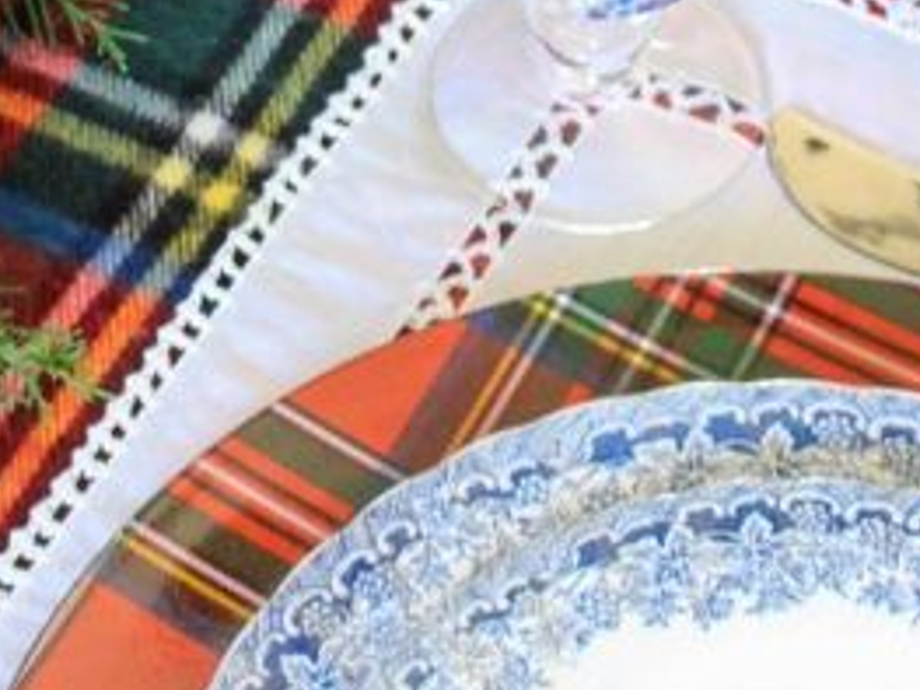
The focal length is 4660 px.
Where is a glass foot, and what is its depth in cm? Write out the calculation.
Location: (620, 96)
Edges: (432, 103), (764, 117)
Size in pixels = √((764 − 432)² + (117 − 103)²) = 332 px
Actual size ≈ 7.4 cm
Distance = focal length × actual size / size in pixels = 4660 × 7.4 / 332 = 103.9 cm
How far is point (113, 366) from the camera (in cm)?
101.2
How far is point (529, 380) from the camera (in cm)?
96.9
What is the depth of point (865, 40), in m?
1.055
